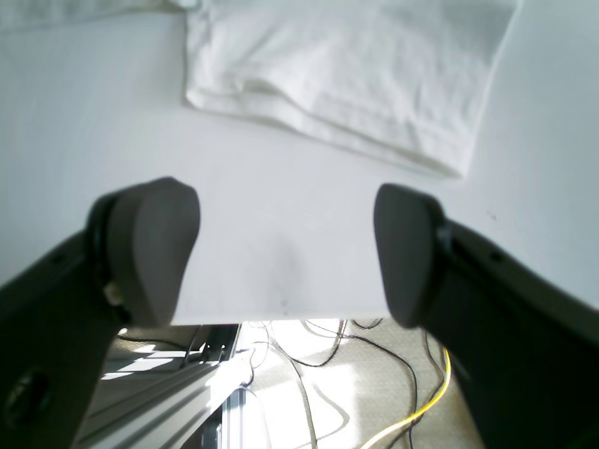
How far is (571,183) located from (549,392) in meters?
0.167

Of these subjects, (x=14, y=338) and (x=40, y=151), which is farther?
(x=40, y=151)

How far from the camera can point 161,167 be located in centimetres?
18.1

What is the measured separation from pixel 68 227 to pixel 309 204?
0.127m

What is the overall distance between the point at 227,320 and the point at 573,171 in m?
0.192

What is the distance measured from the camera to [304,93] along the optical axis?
189 mm

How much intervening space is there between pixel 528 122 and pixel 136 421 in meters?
0.360

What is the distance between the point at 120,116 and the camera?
0.617 ft

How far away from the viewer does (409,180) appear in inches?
7.19

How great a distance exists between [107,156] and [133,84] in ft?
0.154

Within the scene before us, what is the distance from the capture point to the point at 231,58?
193mm

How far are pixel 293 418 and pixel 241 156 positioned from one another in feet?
2.653

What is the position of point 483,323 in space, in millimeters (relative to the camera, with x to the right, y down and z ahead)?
(35, 19, 68)

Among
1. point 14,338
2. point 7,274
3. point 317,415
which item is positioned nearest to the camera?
point 14,338

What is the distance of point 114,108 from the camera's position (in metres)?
0.189

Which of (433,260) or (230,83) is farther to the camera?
(230,83)

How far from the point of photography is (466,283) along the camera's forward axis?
70 mm

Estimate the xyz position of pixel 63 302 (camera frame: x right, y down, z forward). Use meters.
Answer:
(-0.046, 0.015, 0.063)

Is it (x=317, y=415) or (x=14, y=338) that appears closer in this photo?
(x=14, y=338)

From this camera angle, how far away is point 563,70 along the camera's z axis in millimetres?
200

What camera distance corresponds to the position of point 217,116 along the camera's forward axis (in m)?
0.189

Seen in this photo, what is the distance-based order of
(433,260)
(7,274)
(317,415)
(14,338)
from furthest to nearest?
(317,415) → (7,274) → (433,260) → (14,338)

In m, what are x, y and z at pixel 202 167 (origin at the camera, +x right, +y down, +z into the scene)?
(-0.053, -0.031, 0.182)
